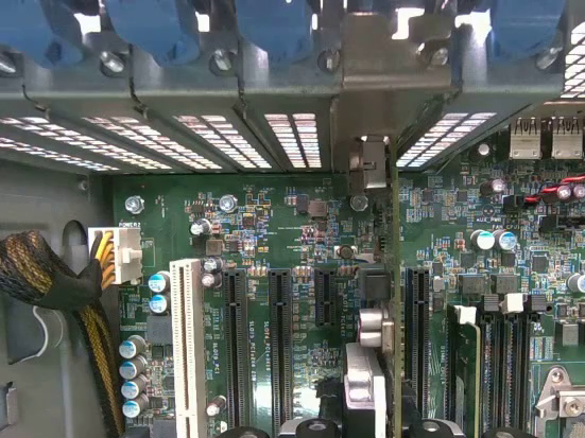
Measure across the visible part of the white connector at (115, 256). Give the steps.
Real span ≈ 2.3 cm
Edge pixels: (115, 227), (115, 283)
Apparent span = 283 − 227 = 56 px
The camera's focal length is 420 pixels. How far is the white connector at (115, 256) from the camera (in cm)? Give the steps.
Distance from the camera = focal length × real span / apparent span = 420 × 2.3 / 56 = 17.2 cm
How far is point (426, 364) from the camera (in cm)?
19.0
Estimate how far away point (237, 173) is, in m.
0.186
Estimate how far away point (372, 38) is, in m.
0.077
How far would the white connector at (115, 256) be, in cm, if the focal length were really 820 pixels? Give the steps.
Distance from the camera = focal length × real span / apparent span = 820 × 2.3 / 56 = 33.7 cm
